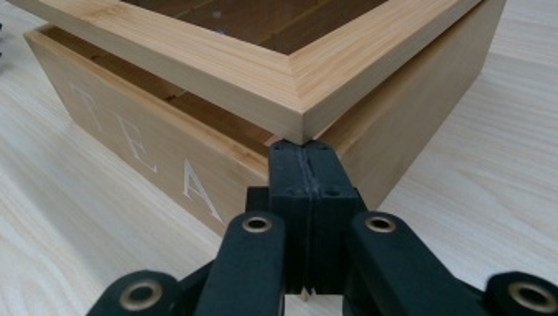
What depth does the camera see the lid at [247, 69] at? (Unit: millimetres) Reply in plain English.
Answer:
The lid at [247, 69] sits 102 mm from the camera.
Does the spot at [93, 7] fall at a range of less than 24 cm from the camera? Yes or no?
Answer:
yes
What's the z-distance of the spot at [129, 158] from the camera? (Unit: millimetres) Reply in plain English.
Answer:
The camera is separated from the spot at [129, 158] by 226 mm.
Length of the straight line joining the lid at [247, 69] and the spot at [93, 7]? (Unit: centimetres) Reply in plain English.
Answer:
The vector from the lid at [247, 69] to the spot at [93, 7] has a length of 12.0 cm.
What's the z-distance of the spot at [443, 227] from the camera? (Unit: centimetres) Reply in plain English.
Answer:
The spot at [443, 227] sits 18.8 cm from the camera.
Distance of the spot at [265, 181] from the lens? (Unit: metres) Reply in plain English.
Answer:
The spot at [265, 181] has a depth from the camera of 0.102 m.
